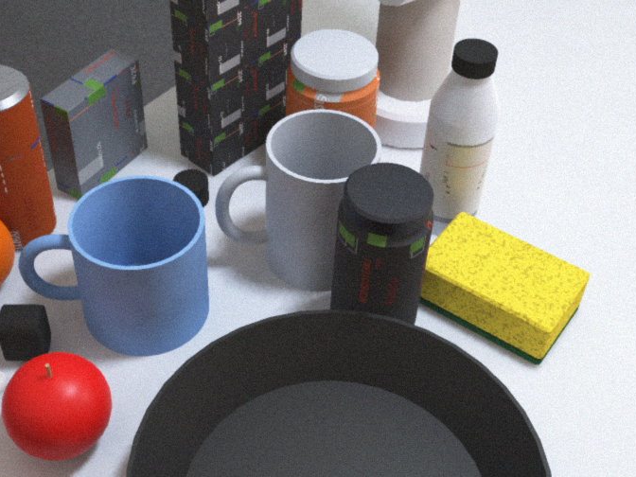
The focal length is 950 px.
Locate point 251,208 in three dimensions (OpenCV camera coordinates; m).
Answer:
(-0.053, -0.024, 0.753)

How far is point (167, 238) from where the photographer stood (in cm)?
68.2

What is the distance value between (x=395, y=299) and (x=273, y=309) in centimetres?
10.1

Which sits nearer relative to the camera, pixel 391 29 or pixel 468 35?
pixel 391 29

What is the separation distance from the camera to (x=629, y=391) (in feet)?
2.111

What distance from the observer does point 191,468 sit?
1.909 feet

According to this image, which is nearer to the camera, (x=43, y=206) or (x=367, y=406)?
(x=367, y=406)

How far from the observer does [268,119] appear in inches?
31.34

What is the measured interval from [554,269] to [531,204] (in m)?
0.114

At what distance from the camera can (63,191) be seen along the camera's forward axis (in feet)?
2.478

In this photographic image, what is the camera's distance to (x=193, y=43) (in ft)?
2.292

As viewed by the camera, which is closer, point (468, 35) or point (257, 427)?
point (257, 427)

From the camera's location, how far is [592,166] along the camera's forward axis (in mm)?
809

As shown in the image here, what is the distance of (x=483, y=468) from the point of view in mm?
588

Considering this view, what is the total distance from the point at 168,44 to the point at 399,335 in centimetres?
167.7

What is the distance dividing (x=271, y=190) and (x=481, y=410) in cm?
20.2

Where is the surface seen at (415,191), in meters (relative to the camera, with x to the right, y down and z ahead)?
(0.060, -0.029, 0.592)
